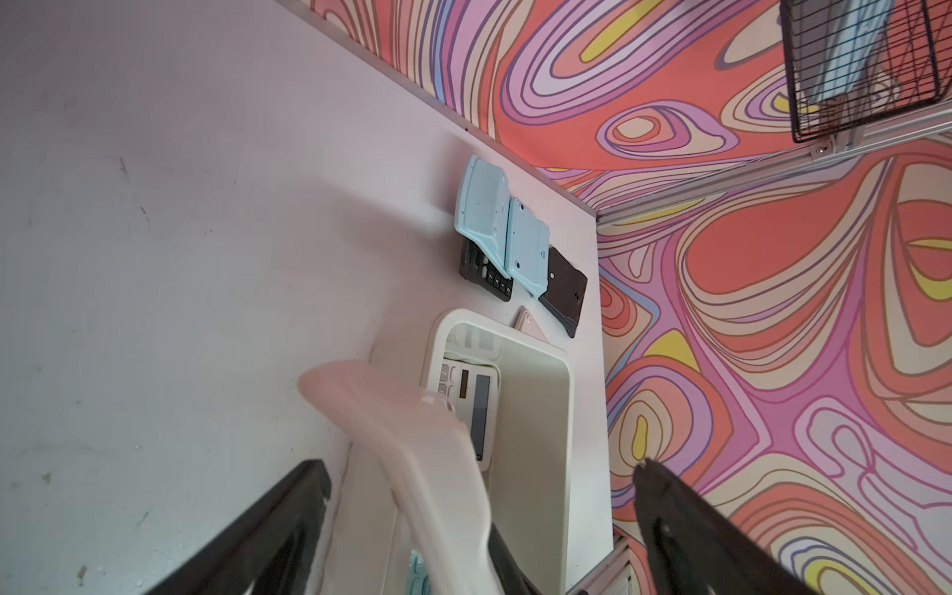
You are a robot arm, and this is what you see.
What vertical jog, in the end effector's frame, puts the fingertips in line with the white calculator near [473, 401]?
Down 0.249 m
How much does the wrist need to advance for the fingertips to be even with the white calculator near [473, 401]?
0.288 m
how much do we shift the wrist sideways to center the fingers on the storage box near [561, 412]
Right 0.097 m
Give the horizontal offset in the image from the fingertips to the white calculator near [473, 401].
Left 0.006 m
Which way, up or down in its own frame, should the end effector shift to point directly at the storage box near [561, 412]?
Down
